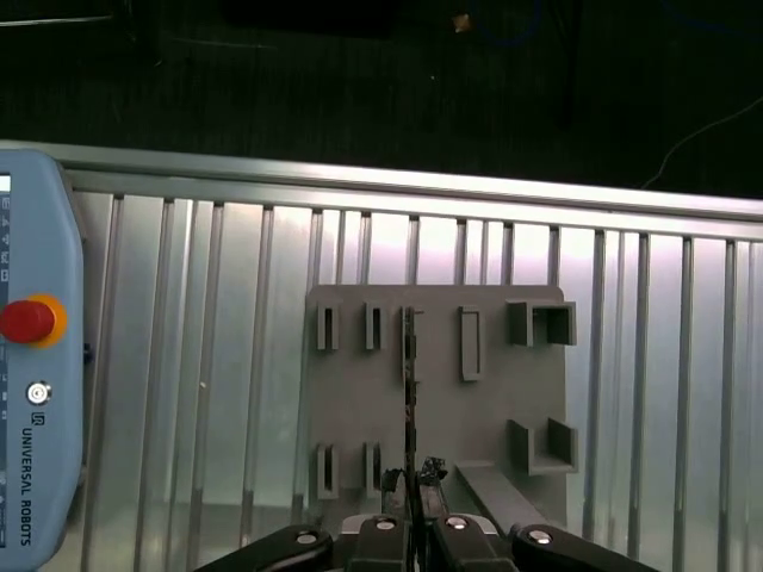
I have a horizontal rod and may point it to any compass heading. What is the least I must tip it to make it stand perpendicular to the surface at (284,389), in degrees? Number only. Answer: 90
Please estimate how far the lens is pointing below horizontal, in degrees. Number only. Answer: 85
